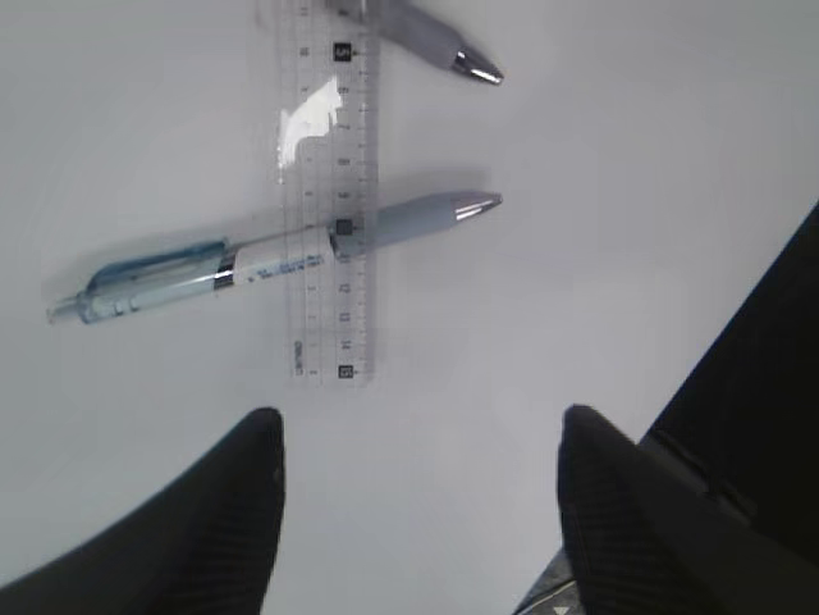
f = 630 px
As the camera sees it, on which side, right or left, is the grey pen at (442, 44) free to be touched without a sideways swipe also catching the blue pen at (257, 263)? Right.
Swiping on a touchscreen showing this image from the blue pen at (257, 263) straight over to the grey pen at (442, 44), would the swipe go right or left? Right.
